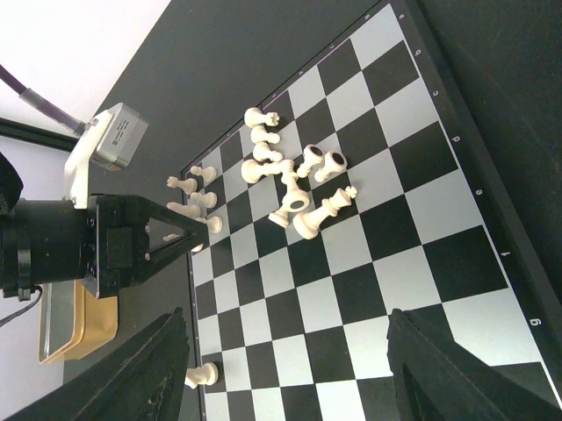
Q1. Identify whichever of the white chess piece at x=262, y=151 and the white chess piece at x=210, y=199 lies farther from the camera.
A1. the white chess piece at x=210, y=199

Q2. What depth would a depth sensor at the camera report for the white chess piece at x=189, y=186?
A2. approximately 35.6 centimetres

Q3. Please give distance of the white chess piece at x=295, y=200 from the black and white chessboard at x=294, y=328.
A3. approximately 8.9 centimetres

